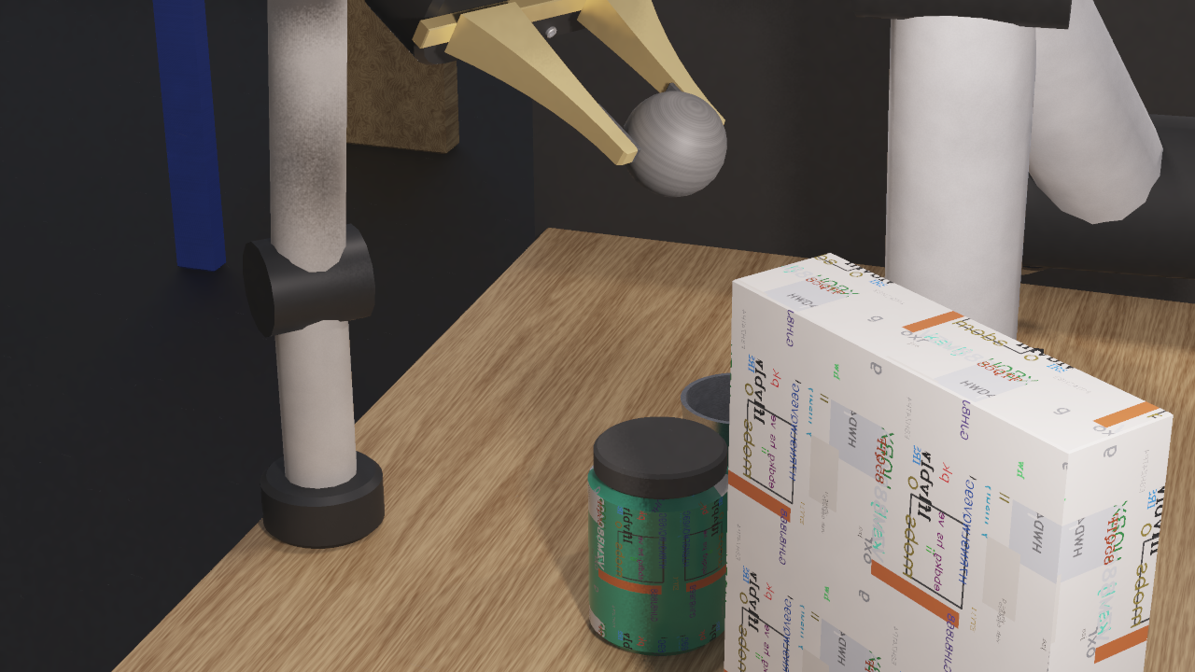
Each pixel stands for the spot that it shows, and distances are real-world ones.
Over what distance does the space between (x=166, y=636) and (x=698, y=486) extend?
0.314m

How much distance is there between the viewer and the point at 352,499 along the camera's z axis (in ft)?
4.193

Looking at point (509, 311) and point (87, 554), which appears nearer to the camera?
point (509, 311)

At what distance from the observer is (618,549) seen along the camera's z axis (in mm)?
1151

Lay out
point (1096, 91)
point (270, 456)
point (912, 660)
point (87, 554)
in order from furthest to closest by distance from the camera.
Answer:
point (270, 456) > point (87, 554) > point (1096, 91) > point (912, 660)

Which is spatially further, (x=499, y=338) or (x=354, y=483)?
(x=499, y=338)

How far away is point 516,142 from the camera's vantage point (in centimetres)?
384.4

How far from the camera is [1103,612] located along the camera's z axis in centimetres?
81.4

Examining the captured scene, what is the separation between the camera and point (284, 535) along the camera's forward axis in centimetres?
128.6

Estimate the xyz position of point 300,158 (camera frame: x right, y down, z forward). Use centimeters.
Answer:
(-16.5, -9.8, 118.4)

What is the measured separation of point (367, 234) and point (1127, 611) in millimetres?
2686

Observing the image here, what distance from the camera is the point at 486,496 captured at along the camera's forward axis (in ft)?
4.420

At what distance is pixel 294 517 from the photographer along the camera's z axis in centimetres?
127.7

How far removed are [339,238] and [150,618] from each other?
125.7 cm

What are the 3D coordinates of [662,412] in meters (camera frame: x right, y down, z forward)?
(0.044, 0.052, 1.455)

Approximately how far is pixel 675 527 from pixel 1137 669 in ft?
1.131

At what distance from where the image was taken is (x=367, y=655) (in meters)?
1.180

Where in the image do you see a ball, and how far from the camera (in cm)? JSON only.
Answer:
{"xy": [676, 144], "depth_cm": 78.4}
